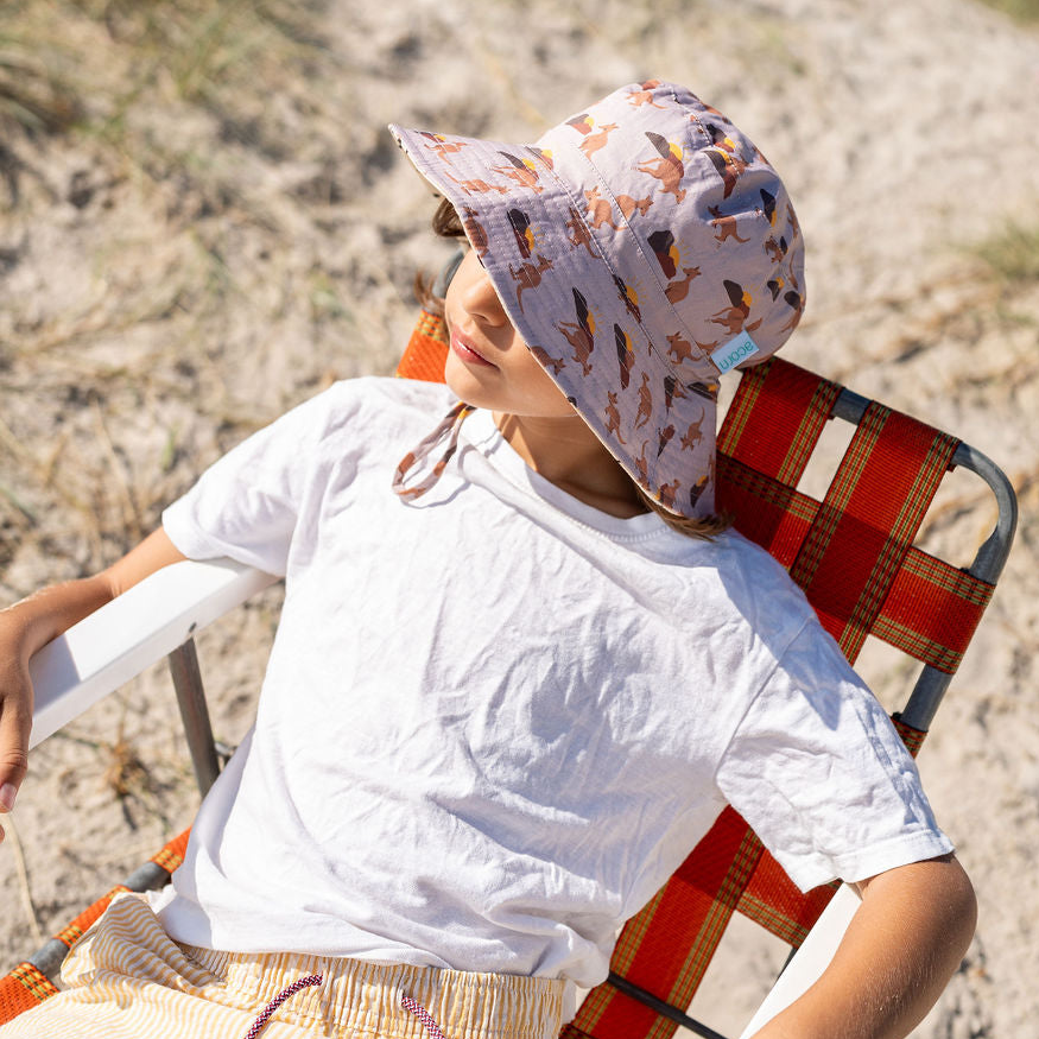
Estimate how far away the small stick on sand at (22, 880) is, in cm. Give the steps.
Edges: (10, 816), (39, 945)
True size ≈ 19.9 cm
Size in the image = √((39 − 10)² + (945 − 816)²) = 132 px
Focal length ≈ 1420 px
Distance = focal length × true size / size in the image = 1420 × 19.9 / 132 = 214.1 cm
